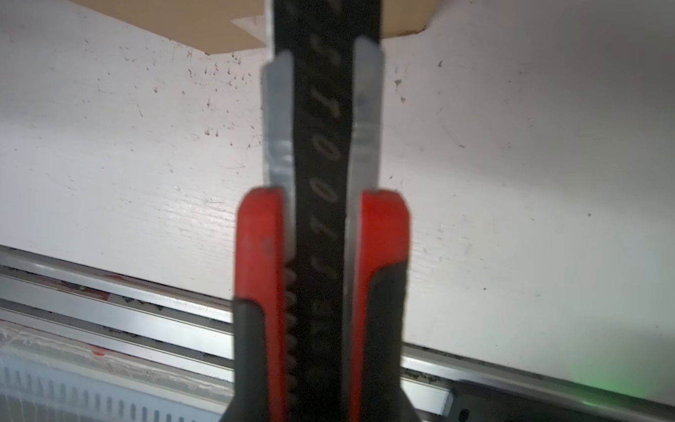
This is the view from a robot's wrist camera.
<question>Could you estimate how far point [625, 10] is from the camera?</question>
<answer>Looks like 188 mm.</answer>
<question>Point [558, 187] and point [442, 125]: distance?</question>
<answer>Best guess: 78 mm.</answer>
<question>Need depth of point [25, 359] from the camera.</question>
<answer>Around 281 mm.</answer>
<question>please estimate depth for point [70, 92]</question>
<answer>I'd estimate 224 mm.</answer>
<question>In three-dimensional space, how far apart are point [468, 390] and point [25, 359]?</question>
<answer>364 mm</answer>
<question>how far apart point [482, 291] and point [625, 10]</question>
<answer>Close to 167 mm.</answer>
<question>Let me know the depth of point [442, 125].</question>
<answer>Around 209 mm.</answer>
